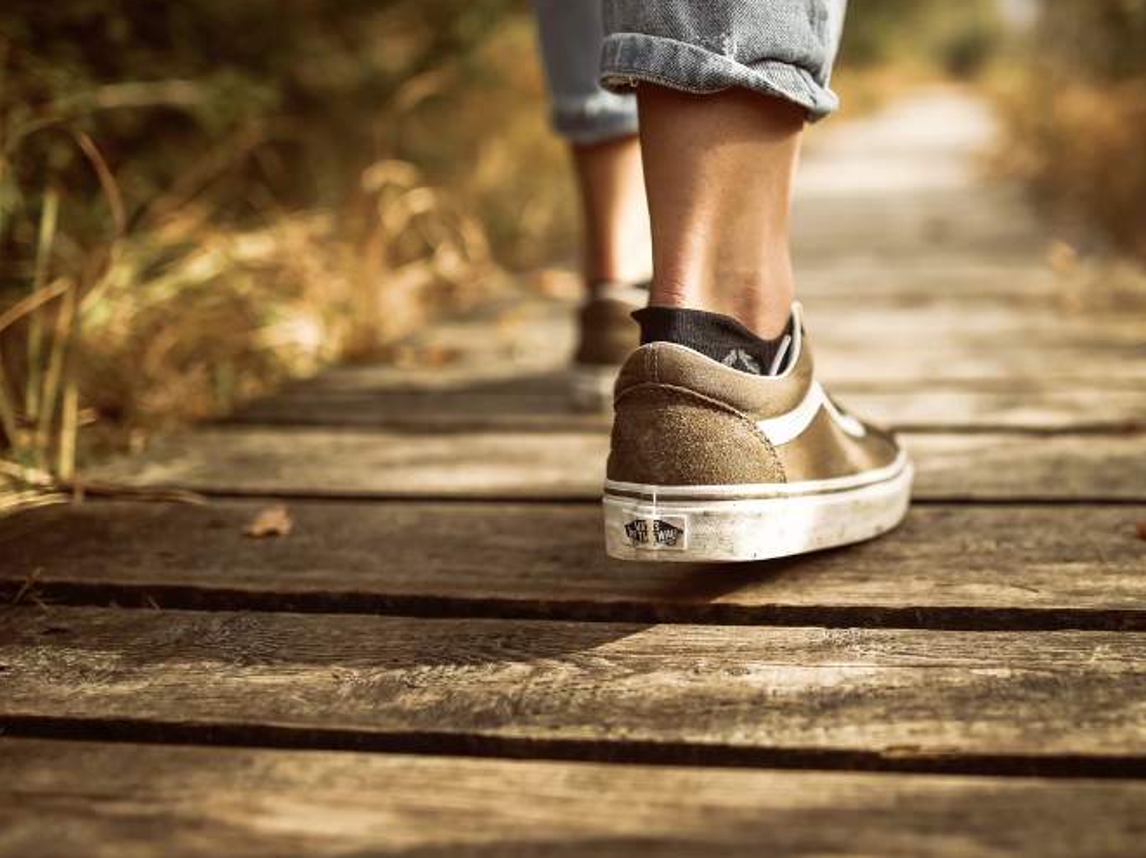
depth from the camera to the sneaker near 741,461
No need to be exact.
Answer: Around 74 cm
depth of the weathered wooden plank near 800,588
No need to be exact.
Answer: Around 75 cm
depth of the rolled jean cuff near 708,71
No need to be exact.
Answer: Around 72 cm
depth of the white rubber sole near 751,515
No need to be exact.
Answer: Around 73 cm
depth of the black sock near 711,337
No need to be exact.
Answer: Around 77 cm
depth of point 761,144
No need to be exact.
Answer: Around 76 cm
